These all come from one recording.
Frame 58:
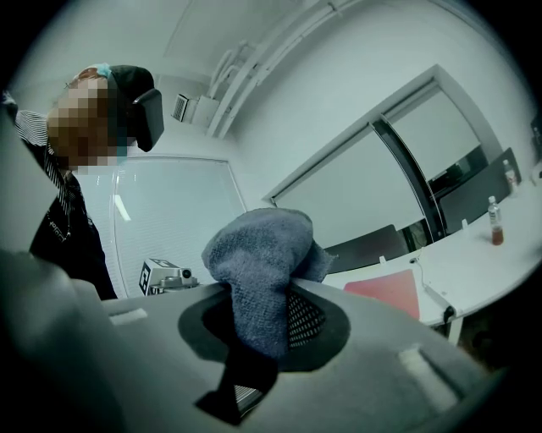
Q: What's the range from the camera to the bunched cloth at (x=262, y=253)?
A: around 8.8 centimetres
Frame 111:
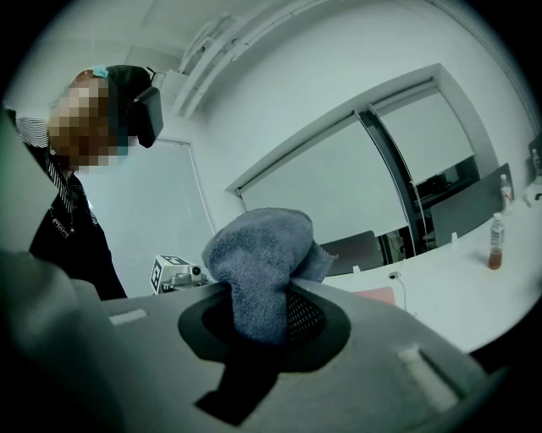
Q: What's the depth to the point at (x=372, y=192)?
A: around 61.6 centimetres
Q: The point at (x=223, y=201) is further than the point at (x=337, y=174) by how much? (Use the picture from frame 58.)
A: around 18.8 centimetres
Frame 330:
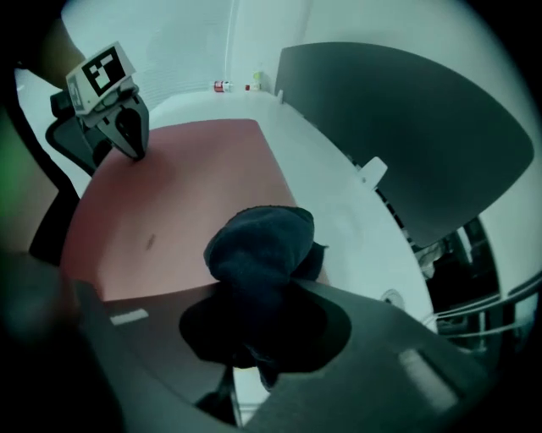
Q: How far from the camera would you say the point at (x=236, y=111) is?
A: around 32.6 centimetres
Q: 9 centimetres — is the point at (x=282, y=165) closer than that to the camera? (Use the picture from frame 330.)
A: no
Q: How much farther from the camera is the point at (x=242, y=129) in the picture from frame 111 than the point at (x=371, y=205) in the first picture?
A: 13.7 centimetres
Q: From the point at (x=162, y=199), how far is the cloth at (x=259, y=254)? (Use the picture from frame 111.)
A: around 98.3 centimetres
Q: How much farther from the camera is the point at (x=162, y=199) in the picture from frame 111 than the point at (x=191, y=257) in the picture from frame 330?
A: 61.9 centimetres
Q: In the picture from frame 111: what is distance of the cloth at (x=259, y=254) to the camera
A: around 8.6 centimetres
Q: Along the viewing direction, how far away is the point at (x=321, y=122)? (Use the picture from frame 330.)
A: around 28.8 centimetres
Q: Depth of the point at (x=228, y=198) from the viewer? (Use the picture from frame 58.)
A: around 112.2 centimetres
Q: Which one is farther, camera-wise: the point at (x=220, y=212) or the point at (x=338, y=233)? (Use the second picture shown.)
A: the point at (x=220, y=212)
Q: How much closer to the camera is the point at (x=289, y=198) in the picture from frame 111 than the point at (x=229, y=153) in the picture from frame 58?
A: 40.4 centimetres
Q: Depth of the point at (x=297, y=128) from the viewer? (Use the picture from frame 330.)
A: around 30.2 centimetres
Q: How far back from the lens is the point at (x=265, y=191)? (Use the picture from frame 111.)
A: around 103.2 centimetres
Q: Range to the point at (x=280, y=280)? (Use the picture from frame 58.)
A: around 8.5 centimetres
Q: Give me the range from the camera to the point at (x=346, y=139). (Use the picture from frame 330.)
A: around 23.1 centimetres
